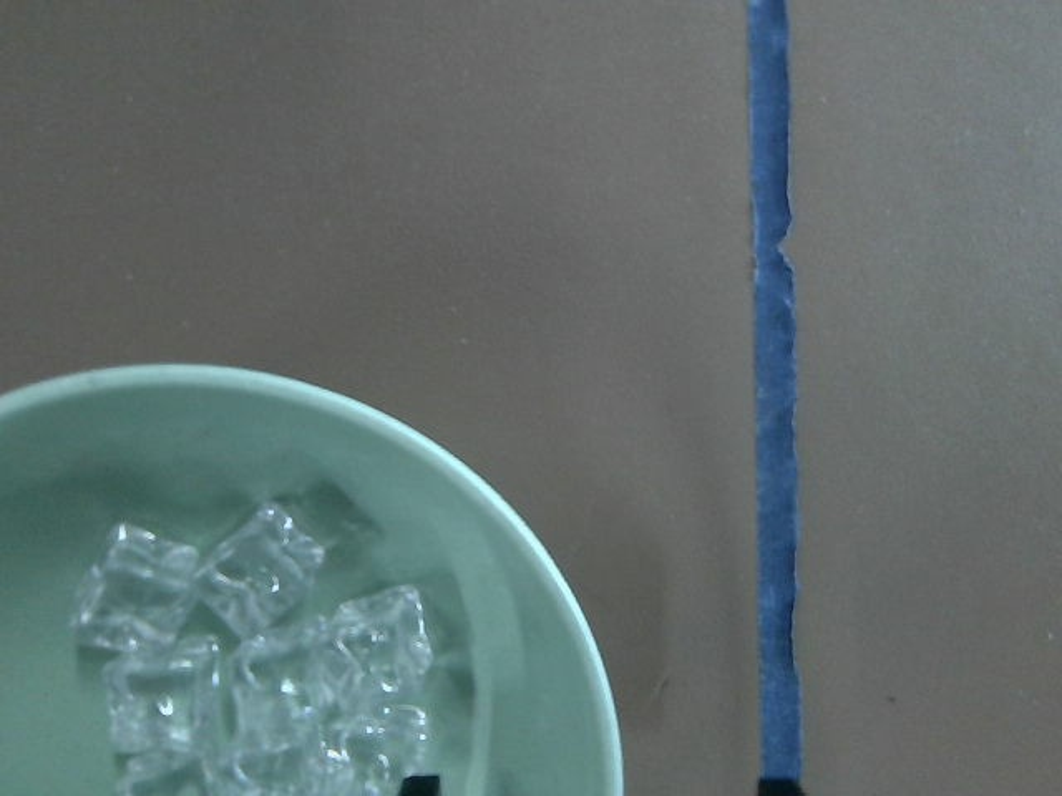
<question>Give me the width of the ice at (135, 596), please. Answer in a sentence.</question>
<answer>To fit around the ice at (135, 596), the fingers should spread 2.1 cm.</answer>
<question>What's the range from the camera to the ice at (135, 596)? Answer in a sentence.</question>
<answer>The range from the camera to the ice at (135, 596) is 15.6 cm.</answer>
